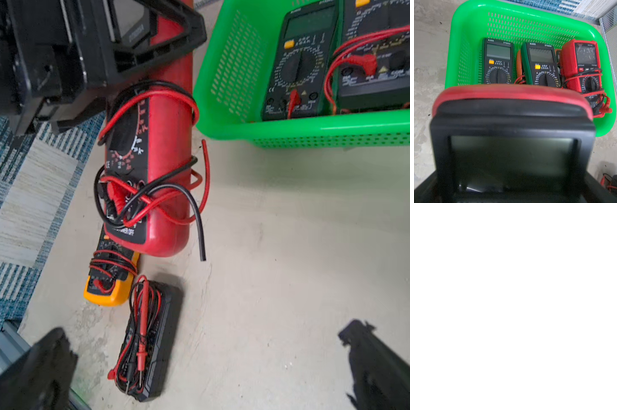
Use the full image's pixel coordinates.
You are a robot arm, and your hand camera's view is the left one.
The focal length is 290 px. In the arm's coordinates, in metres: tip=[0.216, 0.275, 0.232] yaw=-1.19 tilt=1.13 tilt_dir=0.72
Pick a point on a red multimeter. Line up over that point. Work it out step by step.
Red multimeter: at (169, 129)
Going straight down, the gripper lands at: (354, 366)
Error right in the picture ≈ -0.026 m
Error up in the picture ≈ 0.101 m
Picture right, in the arm's axes = (cos(yaw), sin(yaw)) = (cos(-1.19), sin(-1.19)) = (0.372, -0.928)
Picture up, in the arm's axes = (-sin(yaw), cos(yaw)) = (0.928, 0.372)
Move = error right × picture right + error up × picture up = -0.026 × (0.372, -0.928) + 0.101 × (0.928, 0.372) = (0.084, 0.062) m
New position = tip + move = (0.216, 0.275) + (0.084, 0.062) = (0.300, 0.337) m
Distance to move = √(0.084² + 0.062²) = 0.104 m
Lined up before the move (within 0.02 m)? 0.104 ≥ 0.02, so no
